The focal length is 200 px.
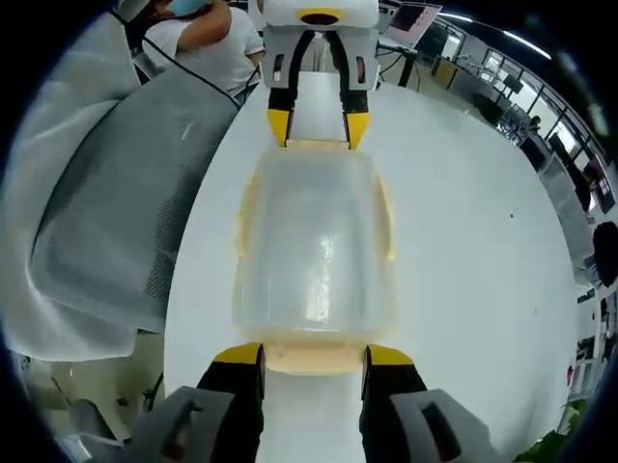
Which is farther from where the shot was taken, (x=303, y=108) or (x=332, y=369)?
(x=303, y=108)

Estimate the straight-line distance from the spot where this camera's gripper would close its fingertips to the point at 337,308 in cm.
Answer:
4.4

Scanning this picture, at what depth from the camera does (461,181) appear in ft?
0.943

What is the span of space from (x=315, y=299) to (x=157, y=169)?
0.264 meters

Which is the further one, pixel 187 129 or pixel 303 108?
pixel 303 108

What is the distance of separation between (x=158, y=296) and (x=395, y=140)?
438 mm

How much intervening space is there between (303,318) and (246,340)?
0.063 meters

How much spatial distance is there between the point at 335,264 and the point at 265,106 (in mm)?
361

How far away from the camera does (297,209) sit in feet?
0.655

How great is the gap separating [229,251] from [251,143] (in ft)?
0.610

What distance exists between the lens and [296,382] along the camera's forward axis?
6.46 inches

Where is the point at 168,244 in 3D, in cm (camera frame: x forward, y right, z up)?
(21.7, -18.2, 0.1)

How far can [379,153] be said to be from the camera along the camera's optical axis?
0.955 ft

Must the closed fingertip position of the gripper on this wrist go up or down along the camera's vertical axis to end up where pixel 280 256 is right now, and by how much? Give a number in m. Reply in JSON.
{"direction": "up", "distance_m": 0.045}

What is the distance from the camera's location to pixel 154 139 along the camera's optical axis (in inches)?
7.69

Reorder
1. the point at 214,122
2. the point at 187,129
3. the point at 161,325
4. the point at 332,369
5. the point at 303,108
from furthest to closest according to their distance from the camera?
the point at 303,108 → the point at 214,122 → the point at 187,129 → the point at 161,325 → the point at 332,369

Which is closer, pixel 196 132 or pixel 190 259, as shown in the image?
pixel 190 259

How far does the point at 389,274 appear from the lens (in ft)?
0.681

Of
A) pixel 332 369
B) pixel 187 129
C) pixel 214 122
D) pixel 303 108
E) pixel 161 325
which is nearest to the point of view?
pixel 332 369

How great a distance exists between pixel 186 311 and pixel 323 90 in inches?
20.40

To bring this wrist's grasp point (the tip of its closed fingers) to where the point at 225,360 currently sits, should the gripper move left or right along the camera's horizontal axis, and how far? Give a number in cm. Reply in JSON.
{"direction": "left", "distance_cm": 5.2}

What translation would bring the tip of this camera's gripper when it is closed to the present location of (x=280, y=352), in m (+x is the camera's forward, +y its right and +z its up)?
(-0.018, -0.029, -0.009)

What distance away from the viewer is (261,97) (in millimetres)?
360

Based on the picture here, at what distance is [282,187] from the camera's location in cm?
20.5

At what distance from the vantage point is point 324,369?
10.7cm

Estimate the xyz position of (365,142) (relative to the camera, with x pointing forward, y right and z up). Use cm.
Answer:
(30.1, 9.3, 17.3)

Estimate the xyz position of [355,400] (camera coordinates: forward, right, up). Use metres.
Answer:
(0.157, 0.046, -0.156)
